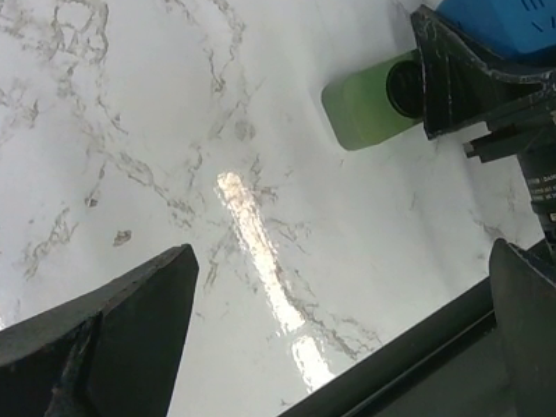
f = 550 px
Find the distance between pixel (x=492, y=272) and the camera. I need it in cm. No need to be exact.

Its depth is about 14 centimetres.

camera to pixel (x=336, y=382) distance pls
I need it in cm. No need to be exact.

Pixel (x=336, y=382) sits about 36 centimetres away.

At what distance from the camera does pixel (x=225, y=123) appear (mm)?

It's about 330 millimetres away.

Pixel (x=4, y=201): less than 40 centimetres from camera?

Yes.

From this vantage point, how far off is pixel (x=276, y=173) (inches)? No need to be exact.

Roughly 13 inches.

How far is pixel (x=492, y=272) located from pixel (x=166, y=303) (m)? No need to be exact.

Straight line: 0.08 metres.

